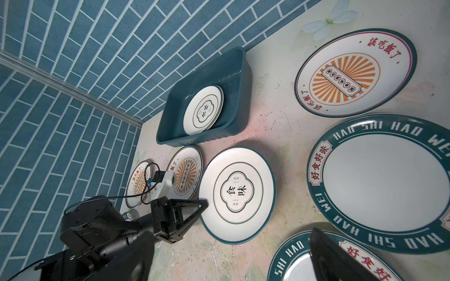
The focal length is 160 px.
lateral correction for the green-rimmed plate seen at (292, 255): 104 mm to the right.
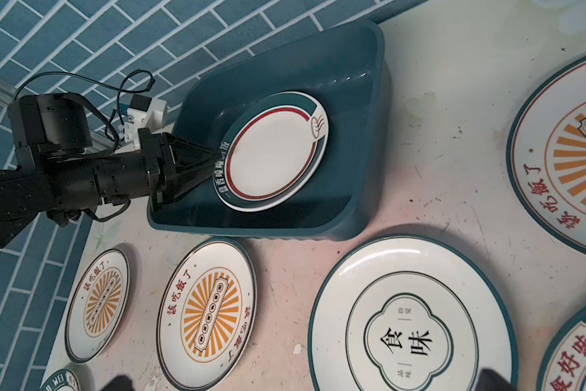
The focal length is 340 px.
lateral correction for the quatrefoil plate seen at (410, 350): 104 mm to the right.
